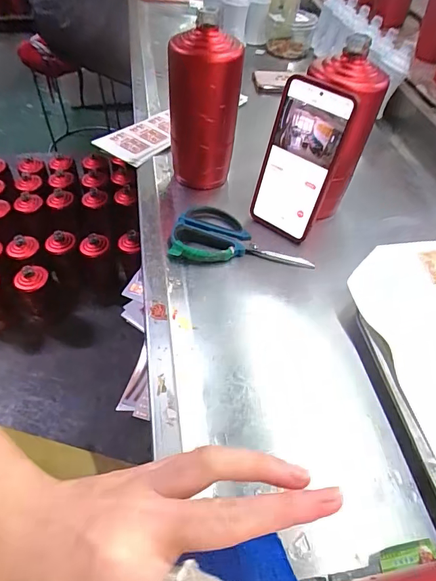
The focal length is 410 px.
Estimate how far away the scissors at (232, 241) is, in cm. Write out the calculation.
Edge pixels: (168, 256), (311, 262)
True size across the line of sight ≈ 17.0 cm
Size in pixels = sqrt((311 - 168)^2 + (262 - 256)^2) = 143 px
Distance = focal length * true size / size in pixels = 410 * 17.0 / 143 = 48.7 cm
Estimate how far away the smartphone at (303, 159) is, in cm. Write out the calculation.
Edge pixels: (326, 84), (273, 231)
True size across the line of sight ≈ 17.6 cm
Size in pixels = sqrt((326 - 273)^2 + (231 - 84)^2) = 156 px
Distance = focal length * true size / size in pixels = 410 * 17.6 / 156 = 46.3 cm
